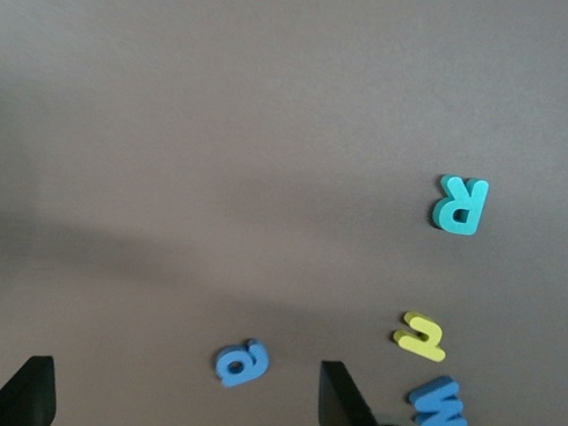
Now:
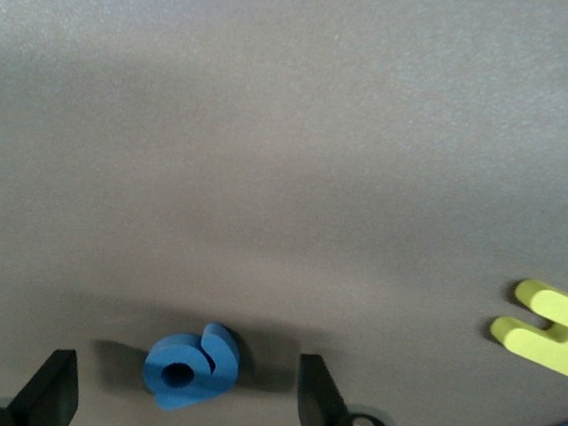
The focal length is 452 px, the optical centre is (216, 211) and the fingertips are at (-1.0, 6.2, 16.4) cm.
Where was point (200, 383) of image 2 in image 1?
[247, 371]
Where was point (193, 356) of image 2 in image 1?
[243, 357]
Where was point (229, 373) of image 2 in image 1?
[263, 364]
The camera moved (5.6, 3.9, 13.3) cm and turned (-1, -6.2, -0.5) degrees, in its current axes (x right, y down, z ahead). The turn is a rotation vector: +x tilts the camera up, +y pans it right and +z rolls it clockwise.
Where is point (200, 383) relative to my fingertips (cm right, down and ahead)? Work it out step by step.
Match in image 1: (247, 371)
Lens distortion: small
Corrected for the turn = (247, 371) rotated by (1, 6.2, 0.5) degrees = (295, 365)
Parallax in x = 295 - 200 = 95 px
Pixels from centre = 295 - 216 = 79 px
Depth = (focal length · move right - pixels from centre · move ahead) / parallax = (452 · 5.6 - 79 · 13.3) / 95 = (2531.2 - 1050.7) / 95 = 1480.5 / 95 = 15.6 cm
Right of the camera = (x - centre x) · depth / focal length = (200 - 216) · 15.6 / 452 = -0.6 cm
Down from the camera = (y - centre y) · depth / focal length = (383 - 211) · 15.6 / 452 = 5.9 cm
From the fingertips = (right, down, depth) - fingertips = (-0.6, 5.9, 15.6) - (-1.0, 6.2, 16.4) = (0.4, -0.3, -0.8) cm
Would the fingertips close on that exact spot? yes
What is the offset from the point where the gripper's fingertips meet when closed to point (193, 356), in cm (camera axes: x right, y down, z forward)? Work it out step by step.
Match in image 1: (243, 357)
Lens distortion: small
Corrected for the turn = (243, 357) rotated by (1, 6.2, 0.5) degrees = (291, 351)
Parallax in x = 291 - 193 = 98 px
Pixels from centre = 291 - 216 = 75 px
Depth = (focal length · move right - pixels from centre · move ahead) / parallax = (452 · 5.6 - 75 · 13.3) / 98 = (2531.2 - 997.5) / 98 = 1533.7 / 98 = 15.7 cm
Right of the camera = (x - centre x) · depth / focal length = (193 - 216) · 15.7 / 452 = -0.8 cm
Down from the camera = (y - centre y) · depth / focal length = (356 - 211) · 15.7 / 452 = 5.0 cm
From the fingertips = (right, down, depth) - fingertips = (-0.8, 5.0, 15.7) - (-1.0, 6.2, 16.4) = (0.2, -1.2, -0.7) cm
Would the fingertips close on that exact spot? maybe
